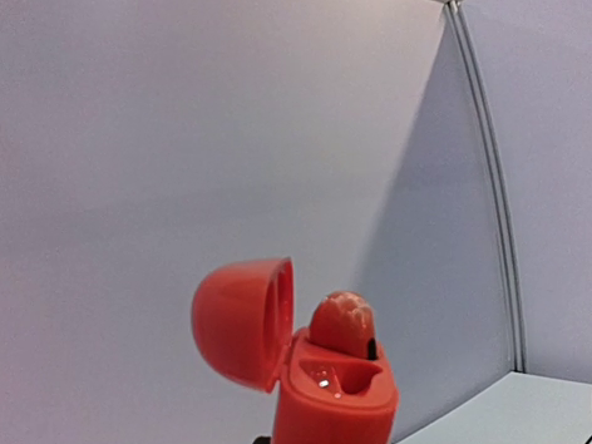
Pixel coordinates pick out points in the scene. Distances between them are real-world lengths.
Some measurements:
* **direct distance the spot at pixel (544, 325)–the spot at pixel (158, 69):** 961 mm
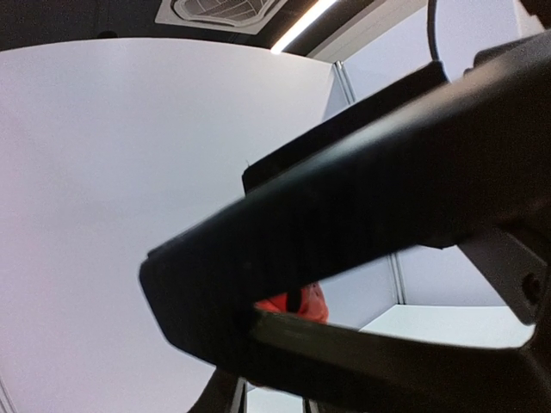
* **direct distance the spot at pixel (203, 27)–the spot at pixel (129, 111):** 2001 mm
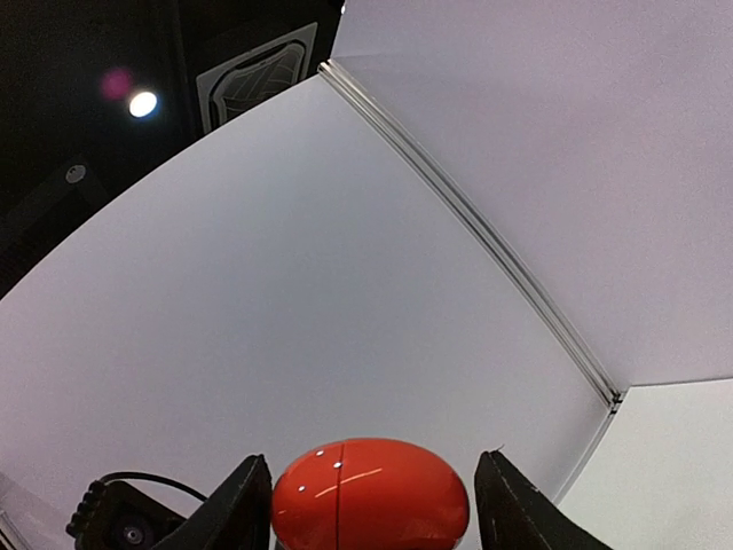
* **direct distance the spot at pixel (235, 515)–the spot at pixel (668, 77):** 513 mm
